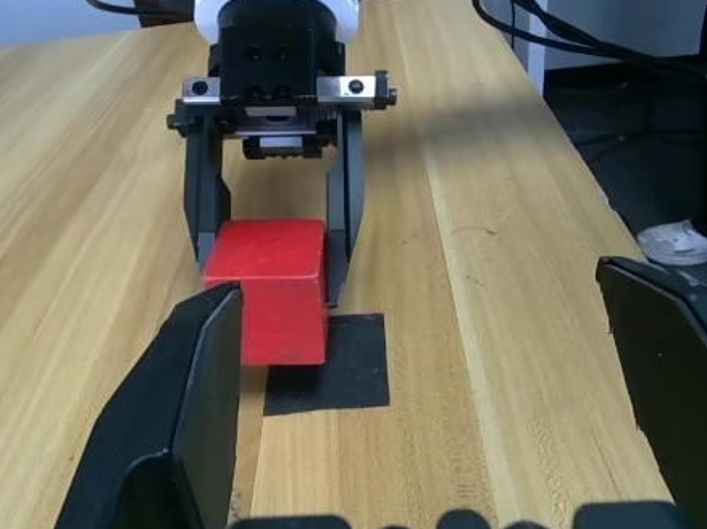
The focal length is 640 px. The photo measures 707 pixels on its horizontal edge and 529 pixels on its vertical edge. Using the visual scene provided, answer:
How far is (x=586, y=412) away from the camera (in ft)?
0.74

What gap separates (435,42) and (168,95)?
234 millimetres

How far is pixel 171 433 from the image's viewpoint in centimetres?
7.3

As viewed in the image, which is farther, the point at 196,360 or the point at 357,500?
the point at 357,500

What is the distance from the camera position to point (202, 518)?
0.08 meters

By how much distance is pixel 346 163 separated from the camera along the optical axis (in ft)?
0.86

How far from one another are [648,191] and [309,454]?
5.244ft

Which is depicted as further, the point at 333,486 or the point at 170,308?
the point at 170,308

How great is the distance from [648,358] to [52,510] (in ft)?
0.67

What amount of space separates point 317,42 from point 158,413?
0.670 ft

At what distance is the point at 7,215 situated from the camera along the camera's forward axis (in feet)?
1.27

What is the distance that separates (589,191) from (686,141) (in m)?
1.69

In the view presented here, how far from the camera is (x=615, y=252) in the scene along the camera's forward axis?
11.74 inches

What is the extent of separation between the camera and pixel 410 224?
1.103ft

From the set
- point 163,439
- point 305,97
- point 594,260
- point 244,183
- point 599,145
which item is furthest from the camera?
point 599,145

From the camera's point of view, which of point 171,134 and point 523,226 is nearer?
point 523,226

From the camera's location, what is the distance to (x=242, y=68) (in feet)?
0.80

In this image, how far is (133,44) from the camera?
0.64 metres

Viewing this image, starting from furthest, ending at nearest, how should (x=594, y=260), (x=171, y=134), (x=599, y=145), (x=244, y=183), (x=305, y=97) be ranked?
1. (x=599, y=145)
2. (x=171, y=134)
3. (x=244, y=183)
4. (x=594, y=260)
5. (x=305, y=97)

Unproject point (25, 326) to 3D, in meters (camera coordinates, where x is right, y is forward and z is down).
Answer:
(-0.158, 0.301, 0.030)

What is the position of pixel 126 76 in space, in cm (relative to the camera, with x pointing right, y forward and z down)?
(-20.5, 57.1, -17.1)

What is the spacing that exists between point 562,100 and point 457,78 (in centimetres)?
172.7

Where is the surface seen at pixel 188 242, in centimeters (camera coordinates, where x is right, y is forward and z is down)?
(-9.0, 34.5, -1.2)
